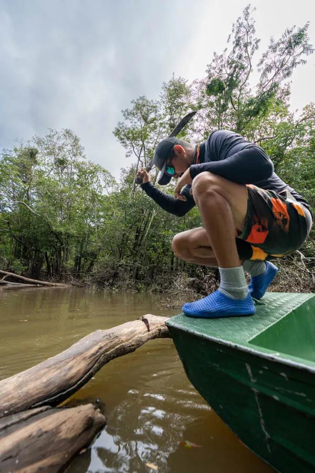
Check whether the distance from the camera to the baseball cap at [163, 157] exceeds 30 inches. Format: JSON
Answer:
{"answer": true}
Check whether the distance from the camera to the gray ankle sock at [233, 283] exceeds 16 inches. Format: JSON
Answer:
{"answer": true}
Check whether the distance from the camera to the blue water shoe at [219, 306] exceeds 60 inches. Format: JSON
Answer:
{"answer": false}
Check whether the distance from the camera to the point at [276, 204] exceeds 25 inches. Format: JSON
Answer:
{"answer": true}
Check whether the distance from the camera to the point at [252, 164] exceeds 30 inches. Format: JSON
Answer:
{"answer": true}
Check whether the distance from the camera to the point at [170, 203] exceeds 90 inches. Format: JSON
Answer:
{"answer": false}
